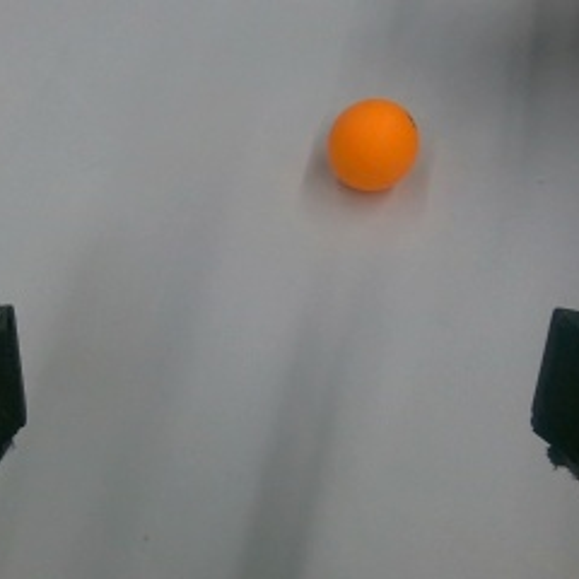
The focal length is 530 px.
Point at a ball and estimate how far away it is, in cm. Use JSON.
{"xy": [372, 145], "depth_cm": 22.3}
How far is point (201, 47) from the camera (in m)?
0.315
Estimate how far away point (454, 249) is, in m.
0.237
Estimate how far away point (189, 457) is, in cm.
21.8
